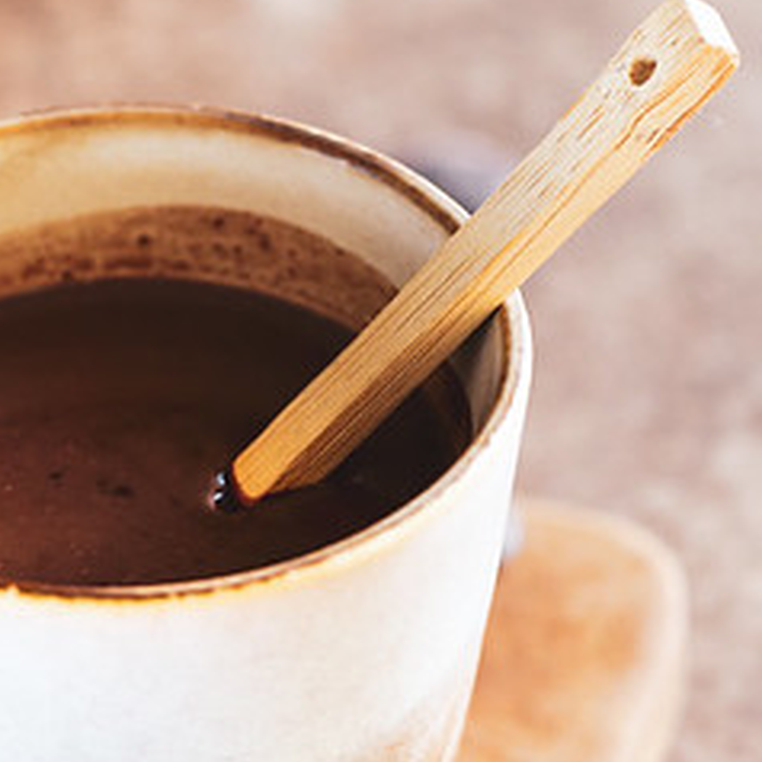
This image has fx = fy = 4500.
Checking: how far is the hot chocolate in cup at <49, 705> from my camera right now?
It's roughly 42.9 centimetres from the lens.
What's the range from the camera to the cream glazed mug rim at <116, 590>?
That's 42.1 centimetres.
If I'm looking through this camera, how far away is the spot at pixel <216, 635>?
It's about 42.2 centimetres away.
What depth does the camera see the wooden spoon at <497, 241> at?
That's 43.4 centimetres.
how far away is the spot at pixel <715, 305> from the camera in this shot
The depth is 60.2 centimetres.
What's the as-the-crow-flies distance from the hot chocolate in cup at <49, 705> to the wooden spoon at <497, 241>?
About 6.2 centimetres.
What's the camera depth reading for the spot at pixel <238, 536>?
46.0 centimetres.
